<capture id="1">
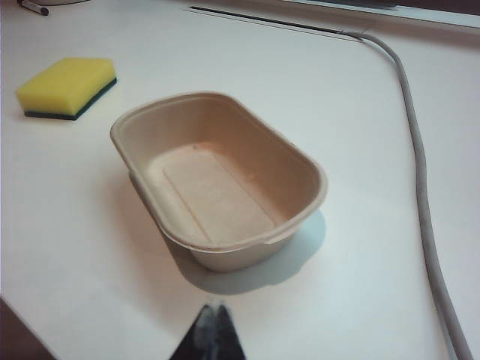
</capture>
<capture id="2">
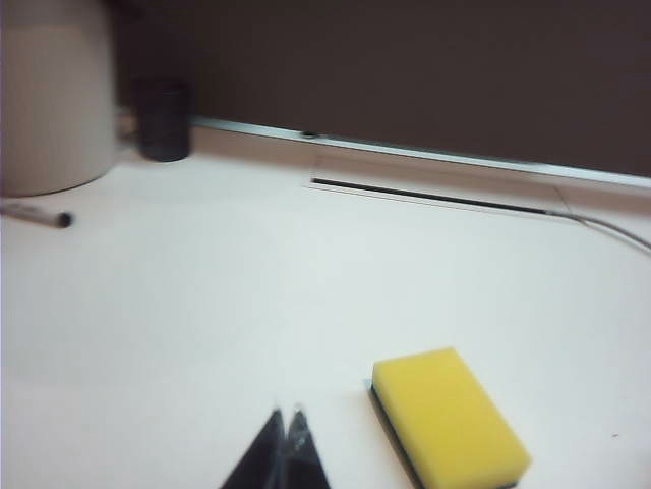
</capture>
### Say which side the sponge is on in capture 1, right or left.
left

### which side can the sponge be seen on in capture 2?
right

